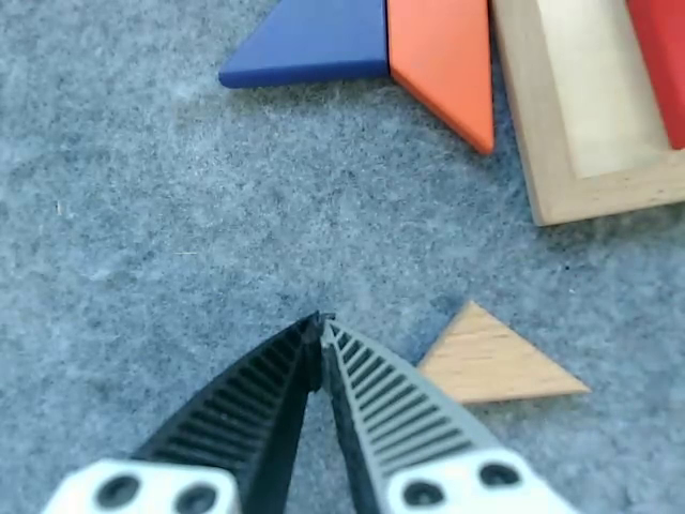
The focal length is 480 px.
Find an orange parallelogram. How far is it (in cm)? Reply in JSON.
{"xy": [439, 38], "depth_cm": 12.0}
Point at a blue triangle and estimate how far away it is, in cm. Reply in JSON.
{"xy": [310, 40], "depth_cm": 12.6}
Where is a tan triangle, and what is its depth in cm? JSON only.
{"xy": [478, 361], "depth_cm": 11.6}
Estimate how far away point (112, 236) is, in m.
0.137
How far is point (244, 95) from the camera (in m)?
0.134
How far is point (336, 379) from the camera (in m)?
0.104
